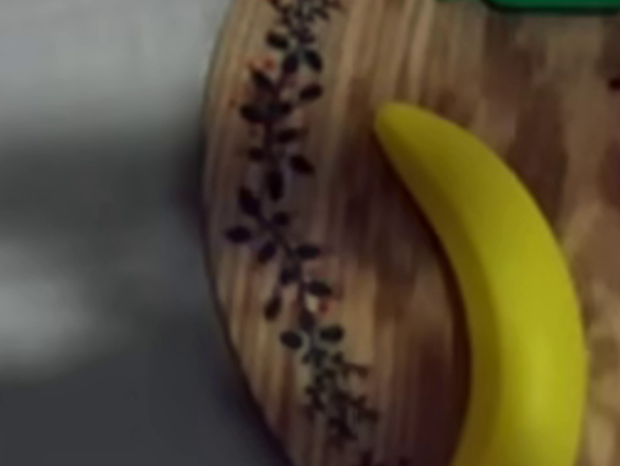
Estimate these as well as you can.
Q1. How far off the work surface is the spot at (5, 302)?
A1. 0mm

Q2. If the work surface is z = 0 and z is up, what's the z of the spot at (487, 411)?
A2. 32mm

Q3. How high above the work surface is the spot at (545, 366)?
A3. 40mm

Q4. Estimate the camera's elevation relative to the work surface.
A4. 274mm

